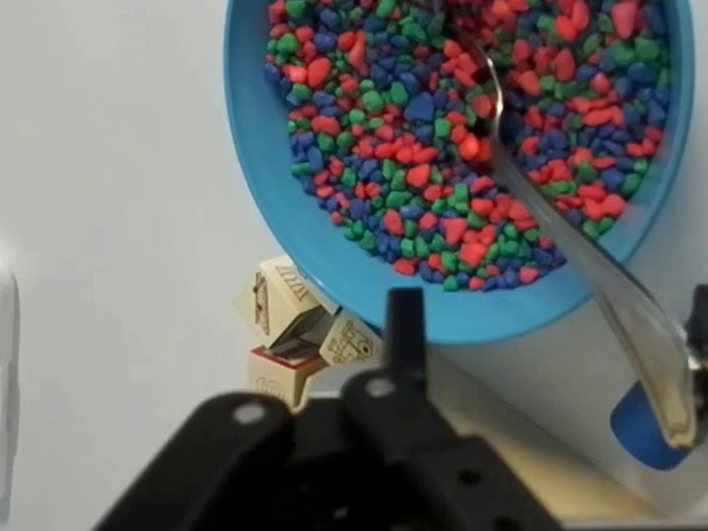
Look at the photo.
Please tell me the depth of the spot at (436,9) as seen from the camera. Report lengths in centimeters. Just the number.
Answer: 29.5
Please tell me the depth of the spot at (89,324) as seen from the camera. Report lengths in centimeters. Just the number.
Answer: 54.6
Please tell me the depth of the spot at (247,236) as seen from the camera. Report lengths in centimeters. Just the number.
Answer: 43.6
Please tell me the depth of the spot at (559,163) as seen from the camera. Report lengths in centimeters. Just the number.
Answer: 28.3
